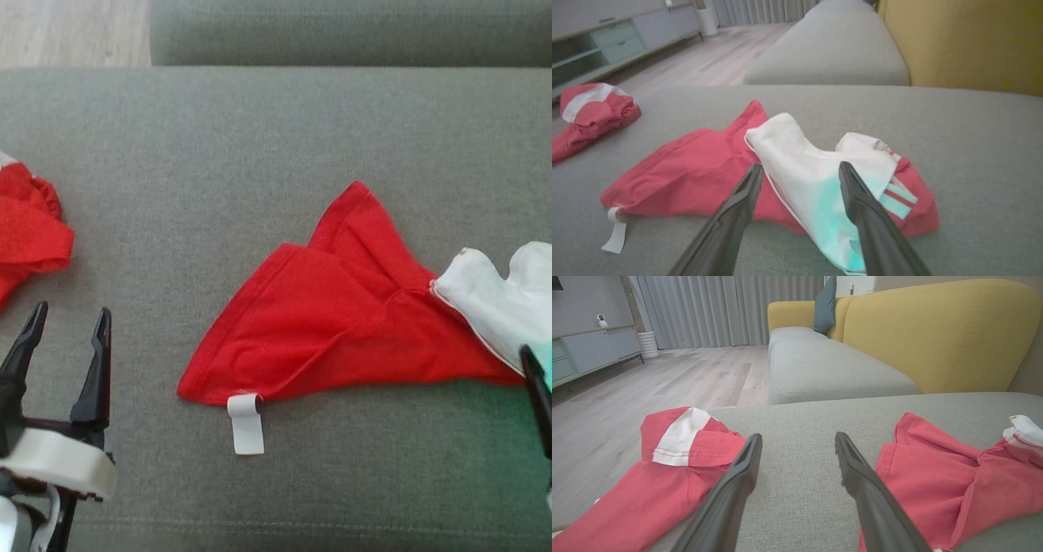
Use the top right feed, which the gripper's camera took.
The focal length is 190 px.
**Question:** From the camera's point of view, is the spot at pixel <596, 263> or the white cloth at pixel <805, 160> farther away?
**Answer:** The more distant is the spot at pixel <596, 263>.

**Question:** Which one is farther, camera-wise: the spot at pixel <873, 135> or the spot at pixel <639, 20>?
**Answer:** The spot at pixel <639, 20> sits farther back.

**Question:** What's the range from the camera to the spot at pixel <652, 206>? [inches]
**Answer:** I'd say 8.5 inches.

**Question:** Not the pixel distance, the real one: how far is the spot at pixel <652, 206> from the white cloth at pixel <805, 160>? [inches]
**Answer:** Around 7.5 inches.

